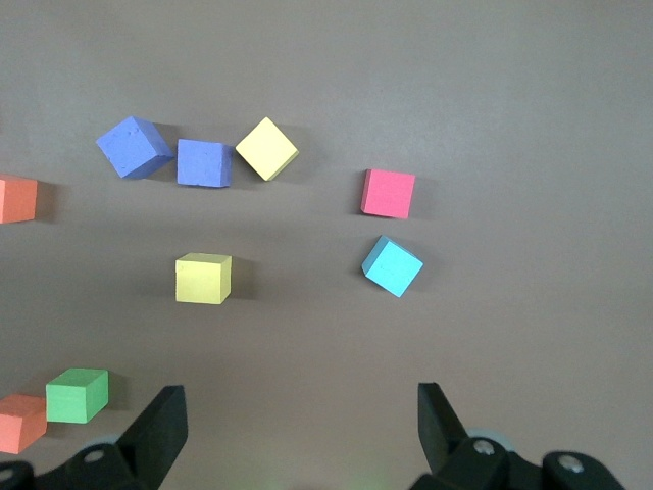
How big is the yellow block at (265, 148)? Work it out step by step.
Real size ≈ 6.3 cm
Opposite edges: (249, 132), (284, 167)
Apparent size = √((284 - 249)² + (167 - 132)²) = 49 px
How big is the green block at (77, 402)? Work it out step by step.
Real size ≈ 8.1 cm
Opposite edges: (77, 369), (77, 422)
Apparent size = 422 - 369 = 53 px
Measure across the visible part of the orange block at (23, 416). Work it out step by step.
Real size ≈ 8.3 cm
Opposite edges: (23, 395), (23, 449)
Apparent size = 449 - 395 = 54 px
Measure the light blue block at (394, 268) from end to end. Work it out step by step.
Real size ≈ 6.8 cm
Opposite edges: (370, 252), (411, 280)
Apparent size = √((411 - 370)² + (280 - 252)²) = 50 px
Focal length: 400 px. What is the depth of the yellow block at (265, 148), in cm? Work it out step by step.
Depth = focal length × real size / apparent size = 400 × 6.3 / 49 = 51.4 cm
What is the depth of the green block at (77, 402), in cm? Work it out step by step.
Depth = focal length × real size / apparent size = 400 × 8.1 / 53 = 61.1 cm
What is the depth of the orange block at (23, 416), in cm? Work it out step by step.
Depth = focal length × real size / apparent size = 400 × 8.3 / 54 = 61.5 cm
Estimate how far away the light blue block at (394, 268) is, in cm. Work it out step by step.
Depth = focal length × real size / apparent size = 400 × 6.8 / 50 = 54.4 cm
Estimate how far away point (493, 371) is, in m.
0.636
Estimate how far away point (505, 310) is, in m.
0.618
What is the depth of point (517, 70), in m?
0.556
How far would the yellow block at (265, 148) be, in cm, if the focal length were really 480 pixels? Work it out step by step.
Depth = focal length × real size / apparent size = 480 × 6.3 / 49 = 61.7 cm
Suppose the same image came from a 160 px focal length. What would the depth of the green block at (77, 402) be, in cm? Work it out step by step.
Depth = focal length × real size / apparent size = 160 × 8.1 / 53 = 24.5 cm
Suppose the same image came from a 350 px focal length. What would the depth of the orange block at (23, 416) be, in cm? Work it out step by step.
Depth = focal length × real size / apparent size = 350 × 8.3 / 54 = 53.8 cm
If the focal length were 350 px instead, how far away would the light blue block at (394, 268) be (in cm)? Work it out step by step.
Depth = focal length × real size / apparent size = 350 × 6.8 / 50 = 47.6 cm
